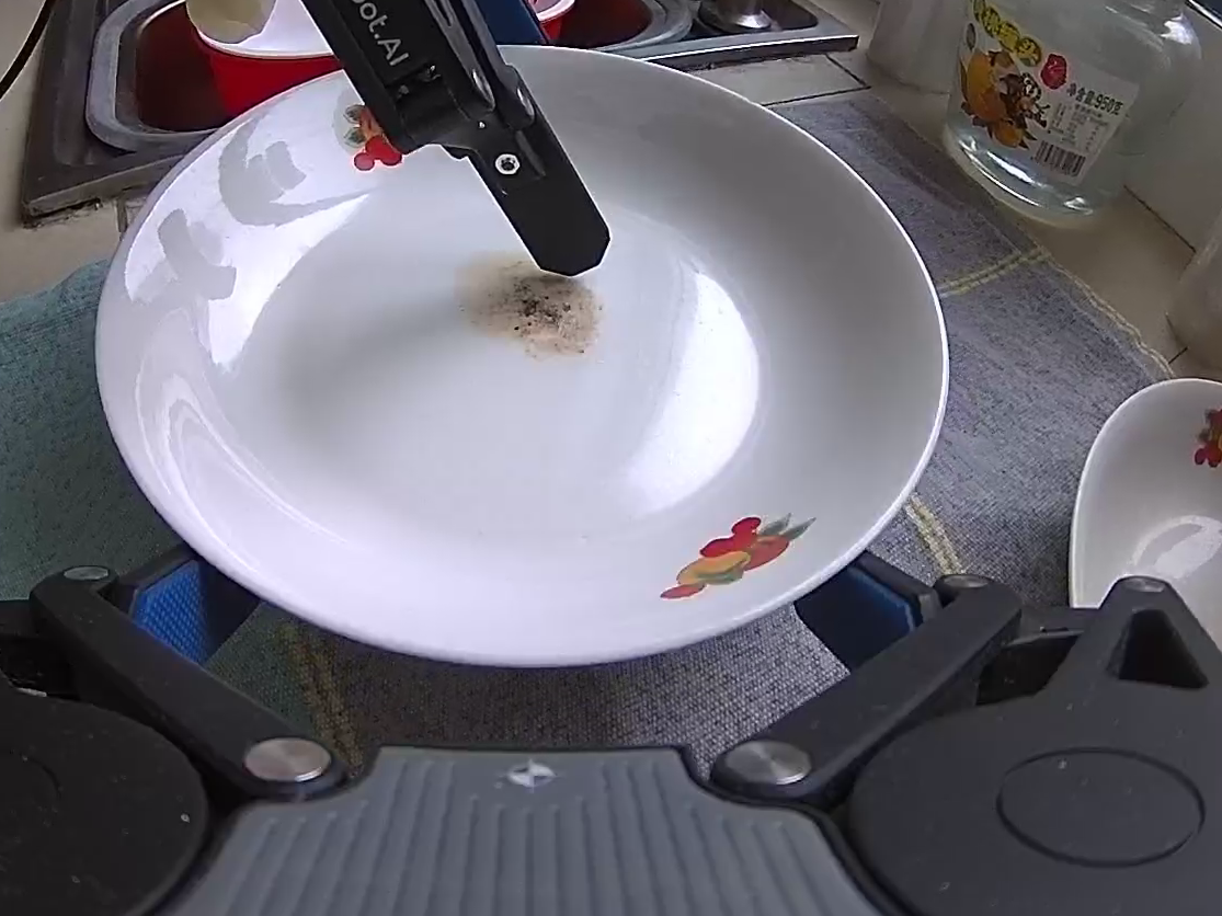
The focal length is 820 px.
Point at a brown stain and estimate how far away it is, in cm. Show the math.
Pixel: (548, 312)
Edges: (460, 281), (596, 332)
Size in the image = √((596 - 460)² + (332 - 281)²) = 145 px
True size ≈ 3.4 cm
Distance = focal length · true size / size in the image = 820 · 3.4 / 145 = 19.2 cm
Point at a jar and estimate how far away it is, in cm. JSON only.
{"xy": [1078, 46], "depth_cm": 25.8}
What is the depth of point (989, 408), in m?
0.235
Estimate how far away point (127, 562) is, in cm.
18.3
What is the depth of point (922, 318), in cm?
15.0
